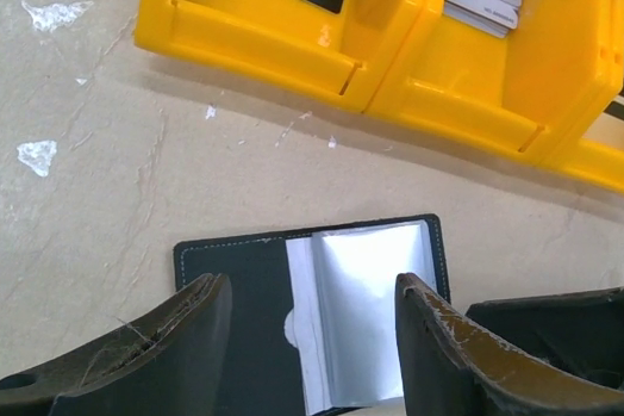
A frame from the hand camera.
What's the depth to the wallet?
27.3cm.

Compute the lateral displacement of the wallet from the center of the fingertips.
0.7cm to the left.

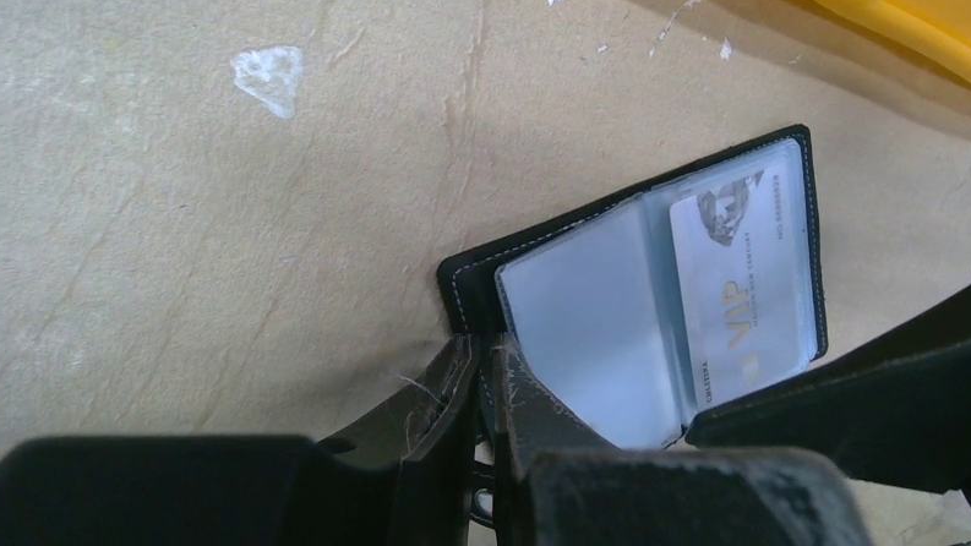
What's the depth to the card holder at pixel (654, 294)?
18.2cm.

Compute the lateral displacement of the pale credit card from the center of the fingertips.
8.7cm to the right.

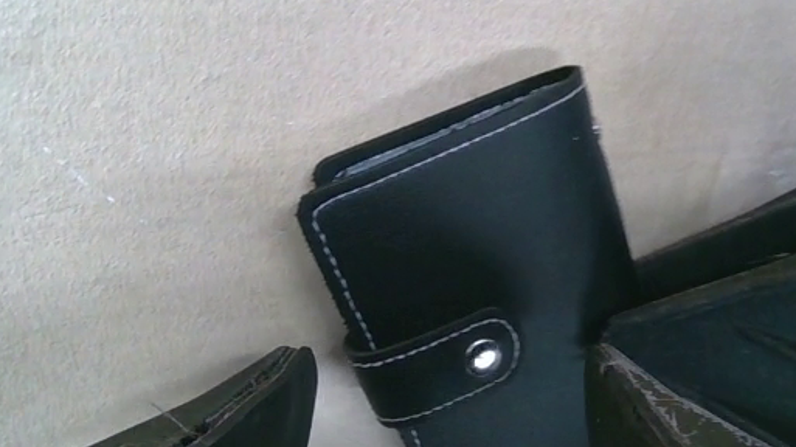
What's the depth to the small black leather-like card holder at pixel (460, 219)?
15.6cm.

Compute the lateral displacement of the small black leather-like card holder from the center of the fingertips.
0.3cm to the right.

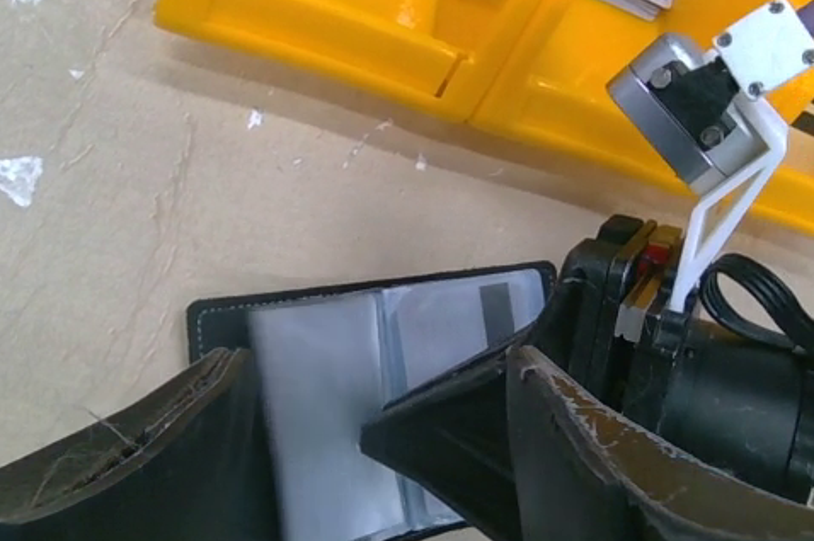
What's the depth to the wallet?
27.9cm.

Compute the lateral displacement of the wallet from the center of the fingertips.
1.8cm to the left.

